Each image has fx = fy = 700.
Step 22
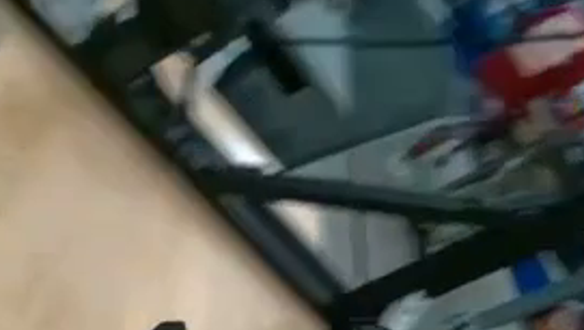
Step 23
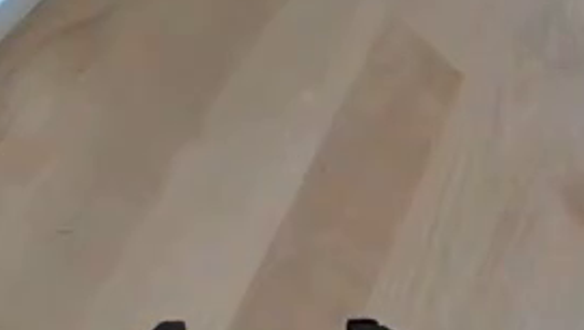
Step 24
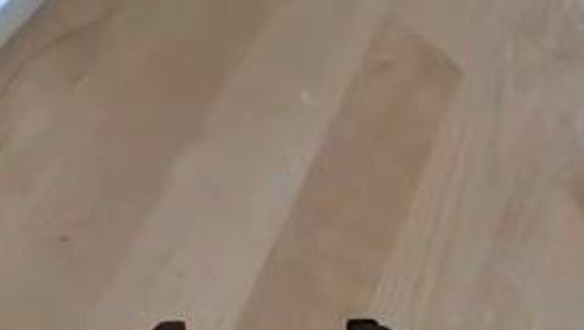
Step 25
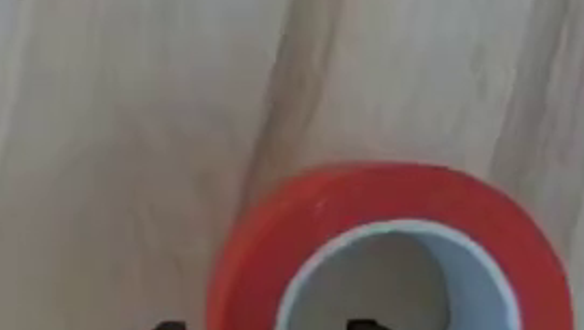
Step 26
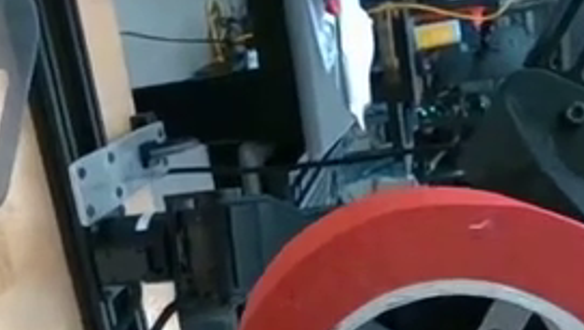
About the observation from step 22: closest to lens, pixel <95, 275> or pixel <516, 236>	pixel <95, 275>
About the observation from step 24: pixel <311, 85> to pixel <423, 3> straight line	8.5 cm
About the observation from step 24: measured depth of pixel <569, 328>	33.0 cm
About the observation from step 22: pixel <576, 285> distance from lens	410.5 cm
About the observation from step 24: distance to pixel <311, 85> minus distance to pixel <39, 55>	5.7 cm
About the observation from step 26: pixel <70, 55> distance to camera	53.6 cm
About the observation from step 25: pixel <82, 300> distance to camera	12.9 cm
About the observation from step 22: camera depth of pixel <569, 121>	461.0 cm
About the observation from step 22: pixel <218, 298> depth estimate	58.4 cm
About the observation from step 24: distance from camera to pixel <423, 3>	35.0 cm
